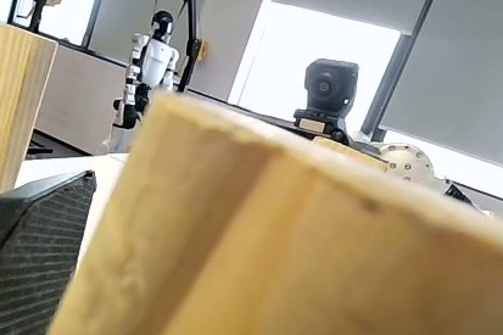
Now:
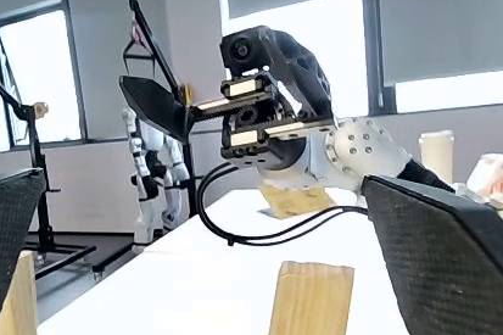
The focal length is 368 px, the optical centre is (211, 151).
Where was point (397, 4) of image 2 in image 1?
[424, 60]
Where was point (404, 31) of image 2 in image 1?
[418, 87]
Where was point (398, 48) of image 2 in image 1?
[406, 99]
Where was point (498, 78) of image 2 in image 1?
[475, 166]
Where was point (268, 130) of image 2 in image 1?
moved
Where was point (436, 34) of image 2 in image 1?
[443, 103]
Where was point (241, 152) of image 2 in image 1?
moved
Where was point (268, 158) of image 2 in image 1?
moved
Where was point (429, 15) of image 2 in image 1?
[446, 83]
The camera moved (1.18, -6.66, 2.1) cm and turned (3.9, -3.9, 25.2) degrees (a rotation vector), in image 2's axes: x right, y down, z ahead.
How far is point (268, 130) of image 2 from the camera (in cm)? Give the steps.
In image 1: it moved, so can't triangulate
Depth by eye: about 24.2 cm
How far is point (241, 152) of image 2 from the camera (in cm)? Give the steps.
In image 1: it moved, so can't triangulate
Depth by eye: about 27.0 cm
